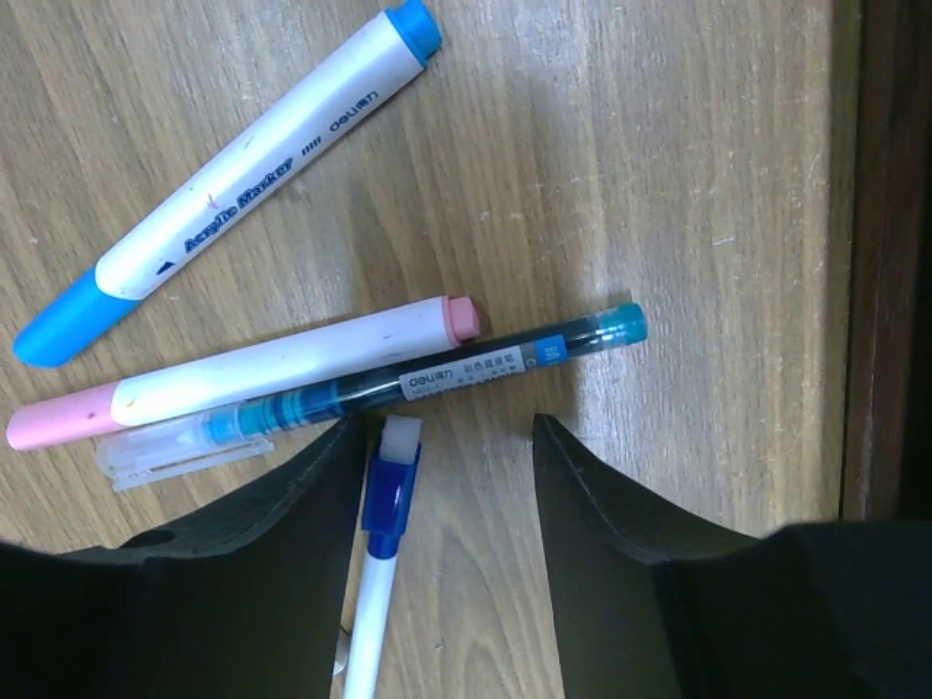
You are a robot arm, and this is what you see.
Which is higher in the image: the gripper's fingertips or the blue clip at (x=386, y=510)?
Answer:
the gripper's fingertips
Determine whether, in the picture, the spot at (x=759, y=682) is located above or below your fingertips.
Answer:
below
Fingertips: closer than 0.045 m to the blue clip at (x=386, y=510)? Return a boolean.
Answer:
true
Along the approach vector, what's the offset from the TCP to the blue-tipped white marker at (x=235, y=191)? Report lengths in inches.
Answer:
0.9 in
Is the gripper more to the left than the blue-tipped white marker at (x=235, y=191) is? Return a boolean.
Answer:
false
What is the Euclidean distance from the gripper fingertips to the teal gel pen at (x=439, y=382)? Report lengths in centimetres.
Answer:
1.7 cm
